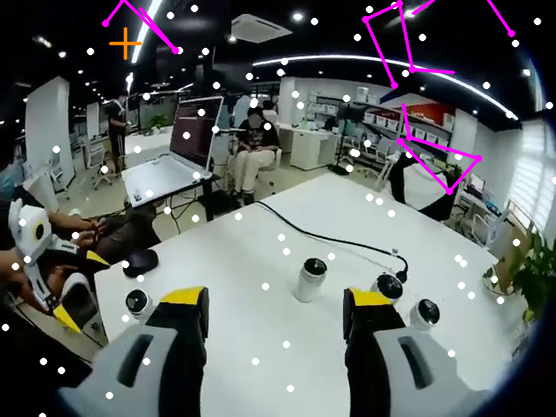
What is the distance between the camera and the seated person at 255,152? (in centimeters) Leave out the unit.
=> 195.2
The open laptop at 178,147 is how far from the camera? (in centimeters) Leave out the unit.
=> 61.1
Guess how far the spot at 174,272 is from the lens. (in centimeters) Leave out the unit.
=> 34.6
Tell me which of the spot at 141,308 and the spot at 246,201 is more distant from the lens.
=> spot at 246,201
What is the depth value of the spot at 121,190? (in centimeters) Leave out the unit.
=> 209.8
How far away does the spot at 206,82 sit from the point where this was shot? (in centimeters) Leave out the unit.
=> 51.7
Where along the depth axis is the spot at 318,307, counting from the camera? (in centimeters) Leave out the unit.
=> 31.9
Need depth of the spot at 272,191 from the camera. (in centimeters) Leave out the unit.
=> 247.2
